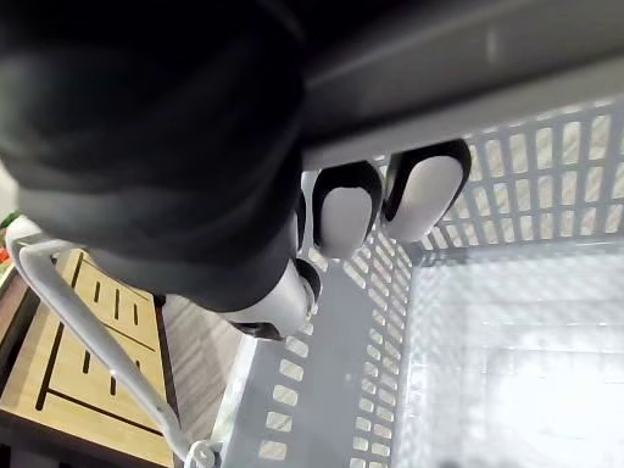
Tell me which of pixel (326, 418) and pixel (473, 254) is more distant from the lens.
Pixel (473, 254) is farther.
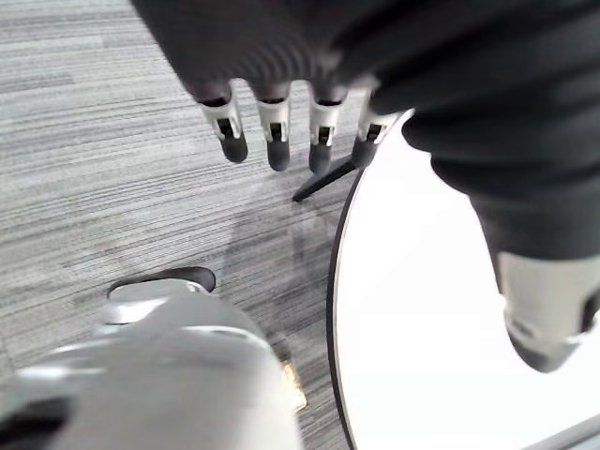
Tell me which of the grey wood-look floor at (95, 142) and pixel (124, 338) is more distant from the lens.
The grey wood-look floor at (95, 142) is farther.
